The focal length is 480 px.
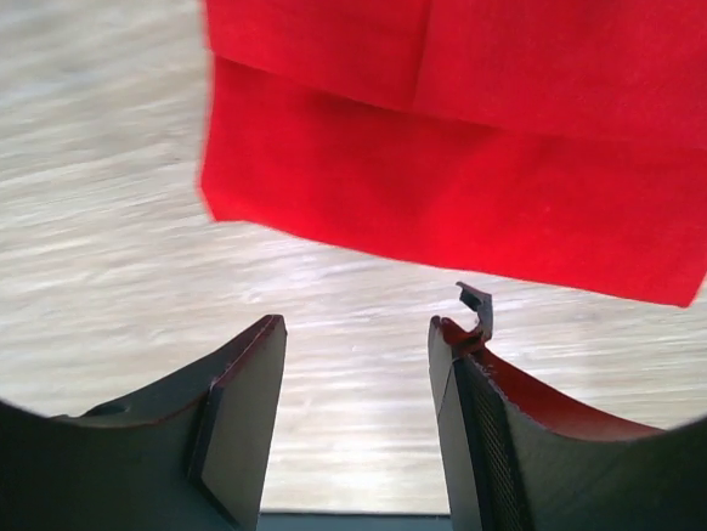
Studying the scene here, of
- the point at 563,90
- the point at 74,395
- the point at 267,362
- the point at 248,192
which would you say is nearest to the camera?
the point at 267,362

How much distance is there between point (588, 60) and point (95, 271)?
0.280 meters

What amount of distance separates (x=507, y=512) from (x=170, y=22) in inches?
9.04

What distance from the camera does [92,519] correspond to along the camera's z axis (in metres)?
0.053

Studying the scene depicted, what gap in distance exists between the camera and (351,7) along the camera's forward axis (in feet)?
0.562

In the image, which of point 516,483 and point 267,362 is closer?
point 516,483

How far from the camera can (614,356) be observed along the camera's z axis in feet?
0.793

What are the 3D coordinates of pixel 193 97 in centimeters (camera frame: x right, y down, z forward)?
(-7.6, -7.9, 22.8)

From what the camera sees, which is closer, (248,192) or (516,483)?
(516,483)

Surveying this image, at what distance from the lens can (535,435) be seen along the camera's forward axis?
61 mm

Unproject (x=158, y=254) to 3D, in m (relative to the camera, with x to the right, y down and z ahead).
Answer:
(-0.112, -0.006, 0.274)

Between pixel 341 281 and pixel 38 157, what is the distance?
0.588 ft

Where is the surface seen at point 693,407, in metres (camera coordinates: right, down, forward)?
(0.180, 0.075, 0.245)

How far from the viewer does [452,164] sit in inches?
7.91

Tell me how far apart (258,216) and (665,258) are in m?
0.181

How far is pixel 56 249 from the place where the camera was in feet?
0.948

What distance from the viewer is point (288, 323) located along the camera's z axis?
277 millimetres

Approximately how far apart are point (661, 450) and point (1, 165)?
1.079ft

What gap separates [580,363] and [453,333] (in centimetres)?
15.6

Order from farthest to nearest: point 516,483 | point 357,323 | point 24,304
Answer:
1. point 24,304
2. point 357,323
3. point 516,483

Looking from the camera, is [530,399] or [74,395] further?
[74,395]

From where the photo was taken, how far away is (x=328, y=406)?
0.300m

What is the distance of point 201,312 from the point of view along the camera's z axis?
0.287 m
